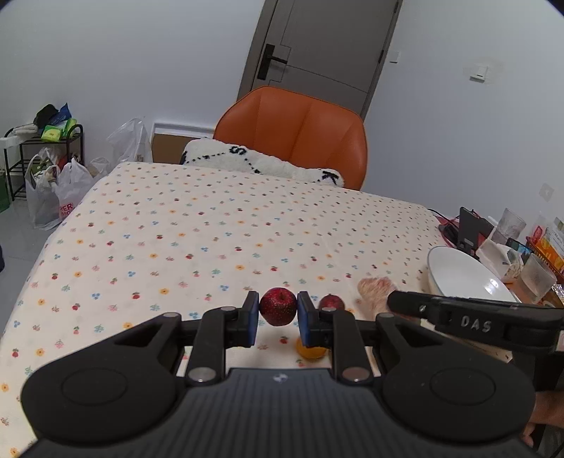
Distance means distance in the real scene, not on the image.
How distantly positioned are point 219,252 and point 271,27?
60.70 inches

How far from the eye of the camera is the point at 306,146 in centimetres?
78.8

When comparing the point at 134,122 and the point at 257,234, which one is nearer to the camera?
the point at 257,234

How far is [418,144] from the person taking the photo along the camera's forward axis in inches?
47.10

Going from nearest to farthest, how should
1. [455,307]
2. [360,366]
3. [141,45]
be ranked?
[360,366], [455,307], [141,45]

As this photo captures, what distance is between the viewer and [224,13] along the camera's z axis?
3.533ft

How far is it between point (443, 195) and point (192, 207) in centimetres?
113.2

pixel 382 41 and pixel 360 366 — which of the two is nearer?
pixel 360 366

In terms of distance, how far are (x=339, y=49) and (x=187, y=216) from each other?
163.1 centimetres

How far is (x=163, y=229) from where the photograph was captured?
27.4 centimetres

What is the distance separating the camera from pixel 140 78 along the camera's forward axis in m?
1.184

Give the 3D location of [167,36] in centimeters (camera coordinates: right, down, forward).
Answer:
(-64.7, -114.7, 107.7)

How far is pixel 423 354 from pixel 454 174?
122.2cm

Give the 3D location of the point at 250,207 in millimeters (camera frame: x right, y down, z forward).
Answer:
(-42, -39, 368)

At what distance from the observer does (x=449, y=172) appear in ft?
3.287

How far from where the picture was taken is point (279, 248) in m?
0.304

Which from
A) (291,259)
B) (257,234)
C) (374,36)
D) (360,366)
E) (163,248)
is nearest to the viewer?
(360,366)

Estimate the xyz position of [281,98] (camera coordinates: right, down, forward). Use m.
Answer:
(0.004, -0.438, 0.761)

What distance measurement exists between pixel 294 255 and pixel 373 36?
5.874ft

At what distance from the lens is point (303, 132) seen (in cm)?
78.3

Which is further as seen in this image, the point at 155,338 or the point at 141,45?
the point at 141,45

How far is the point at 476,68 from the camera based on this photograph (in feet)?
2.501

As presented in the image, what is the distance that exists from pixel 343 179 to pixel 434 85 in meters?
0.956
